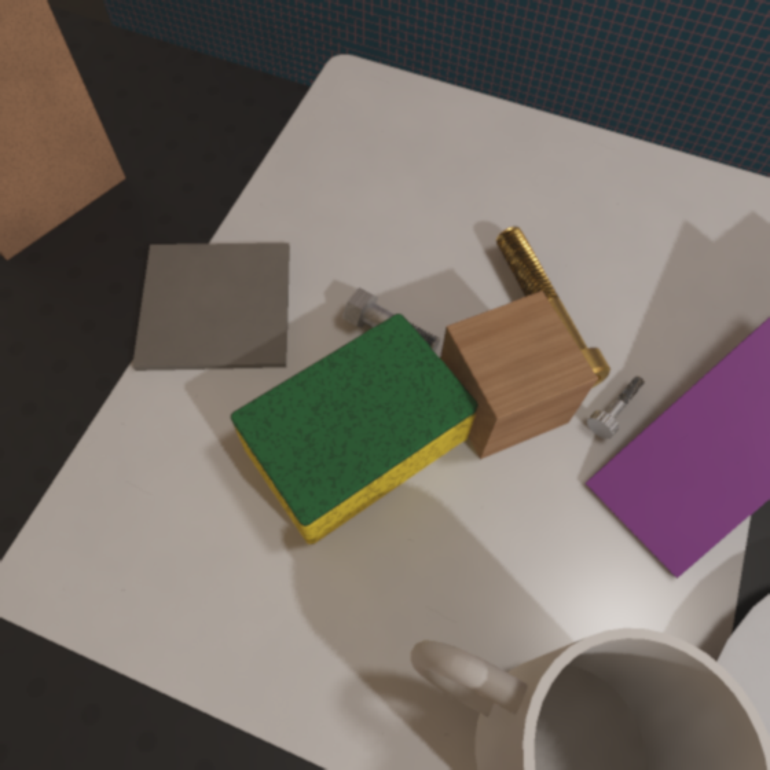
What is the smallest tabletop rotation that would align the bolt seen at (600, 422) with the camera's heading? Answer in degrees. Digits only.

40

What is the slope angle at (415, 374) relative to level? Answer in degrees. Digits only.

0

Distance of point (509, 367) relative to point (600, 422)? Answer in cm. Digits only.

6.4

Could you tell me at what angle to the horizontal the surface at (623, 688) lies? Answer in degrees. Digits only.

89

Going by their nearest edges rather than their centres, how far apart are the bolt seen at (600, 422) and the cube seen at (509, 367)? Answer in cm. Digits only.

0.7

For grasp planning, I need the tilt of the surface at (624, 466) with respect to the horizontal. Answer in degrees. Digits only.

23

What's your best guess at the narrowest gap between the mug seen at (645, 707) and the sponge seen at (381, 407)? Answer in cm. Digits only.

6.5

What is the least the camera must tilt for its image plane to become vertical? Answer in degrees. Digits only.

63

